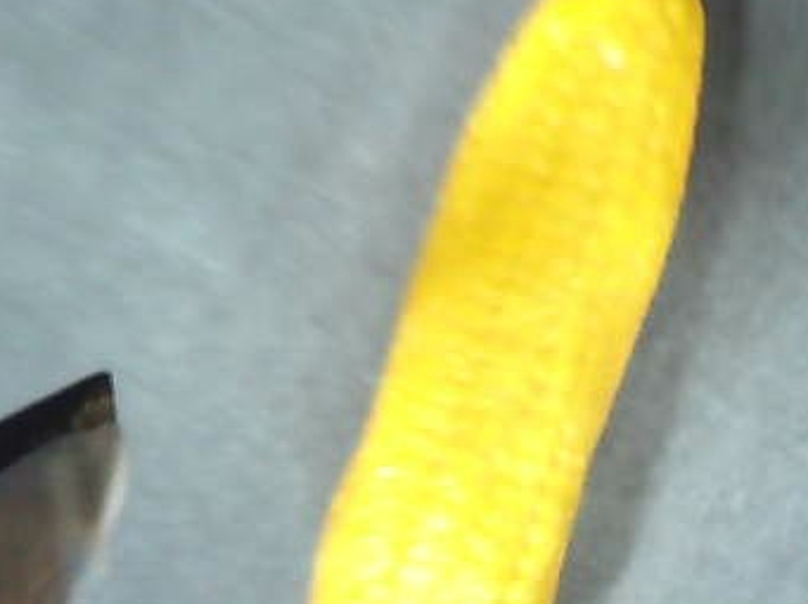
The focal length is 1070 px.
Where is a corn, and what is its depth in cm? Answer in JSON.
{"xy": [449, 522], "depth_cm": 16.3}
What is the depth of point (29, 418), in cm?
11.3
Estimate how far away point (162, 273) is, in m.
0.216
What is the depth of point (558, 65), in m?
0.170
